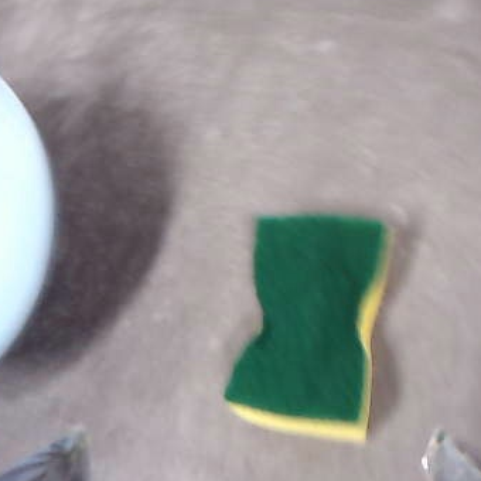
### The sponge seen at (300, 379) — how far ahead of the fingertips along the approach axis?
About 146 mm, forward only.

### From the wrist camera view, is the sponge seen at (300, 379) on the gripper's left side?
nope

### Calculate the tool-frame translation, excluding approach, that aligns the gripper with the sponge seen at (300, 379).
Shift 18 mm right and 56 mm down.

